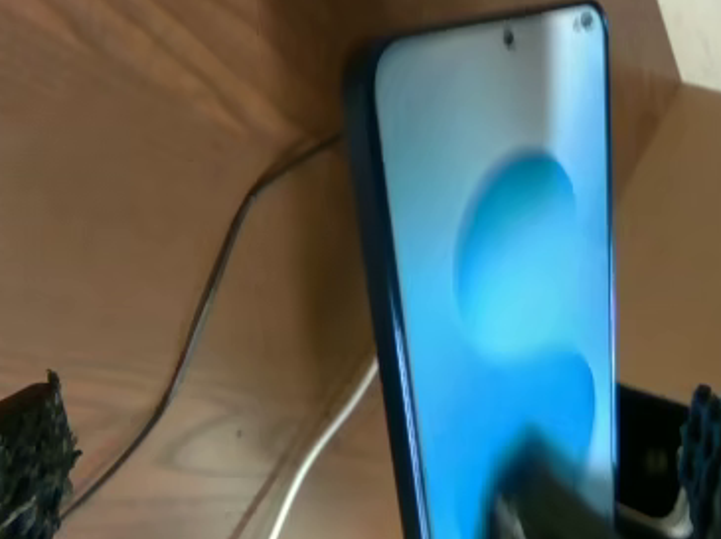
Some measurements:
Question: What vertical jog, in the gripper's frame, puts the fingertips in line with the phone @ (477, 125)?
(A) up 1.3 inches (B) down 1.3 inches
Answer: A

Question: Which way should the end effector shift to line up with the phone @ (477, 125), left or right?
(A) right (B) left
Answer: A

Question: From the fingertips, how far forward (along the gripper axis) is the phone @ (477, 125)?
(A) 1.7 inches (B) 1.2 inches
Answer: A

